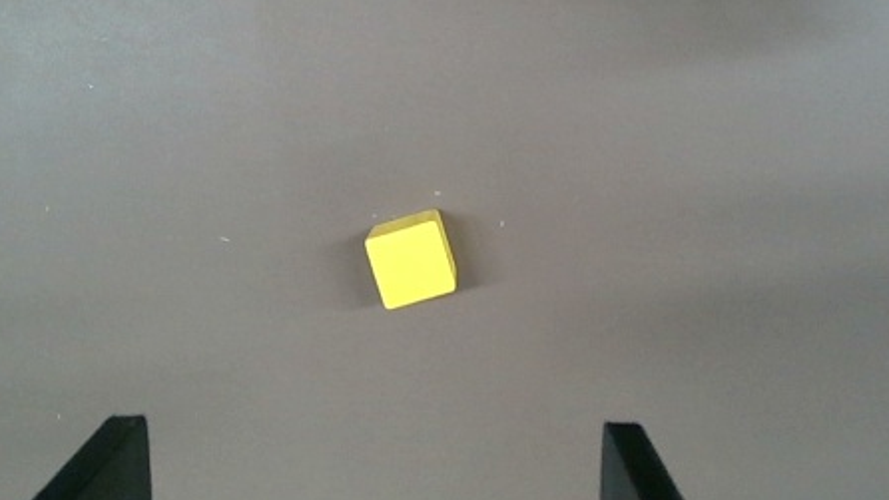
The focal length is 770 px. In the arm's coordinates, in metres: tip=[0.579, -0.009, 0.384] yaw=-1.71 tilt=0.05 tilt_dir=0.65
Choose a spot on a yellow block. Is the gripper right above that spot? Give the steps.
Yellow block: at (409, 248)
Going straight down, the gripper lands at: (433, 202)
Error right in the image ≈ -0.015 m
Error up in the image ≈ -0.022 m
Image right, in the arm's axes = (cos(yaw), sin(yaw)) = (cos(-1.71), sin(-1.71)) = (-0.139, -0.990)
Image up, in the arm's axes = (-sin(yaw), cos(yaw)) = (0.990, -0.139)
Move = error right × image right + error up × image up = -0.015 × (-0.139, -0.990) + (-0.022) × (0.990, -0.139) = (-0.020, 0.018) m
Goal = tip + move = (0.579, -0.009) + (-0.020, 0.018) = (0.559, 0.009) m
Length of the move = √((-0.020)² + 0.018²) = 0.027 m
Lined up (within 0.02 m)? 0.027 ≥ 0.02, so no
